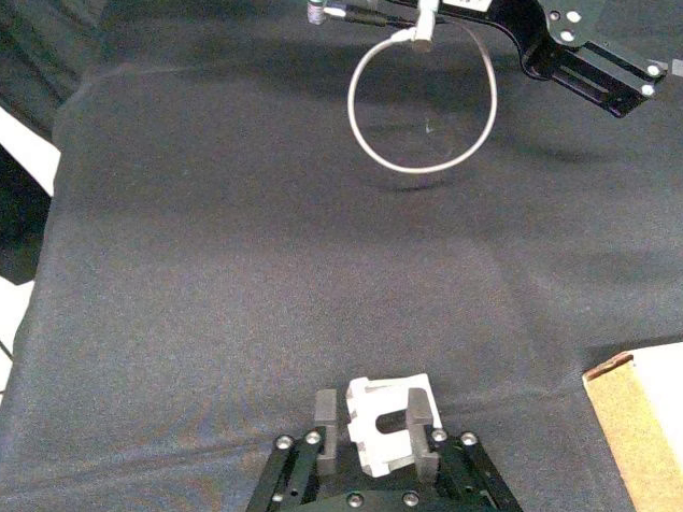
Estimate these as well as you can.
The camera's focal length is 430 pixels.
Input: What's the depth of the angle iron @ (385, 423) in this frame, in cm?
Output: 18.7 centimetres
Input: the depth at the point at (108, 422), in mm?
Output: 190 millimetres
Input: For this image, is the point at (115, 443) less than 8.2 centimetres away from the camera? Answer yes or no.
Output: No
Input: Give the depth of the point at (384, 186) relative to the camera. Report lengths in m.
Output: 0.268 metres
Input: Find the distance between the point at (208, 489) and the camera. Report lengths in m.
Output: 0.179 metres
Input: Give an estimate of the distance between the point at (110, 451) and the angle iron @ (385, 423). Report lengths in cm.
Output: 12.2 centimetres
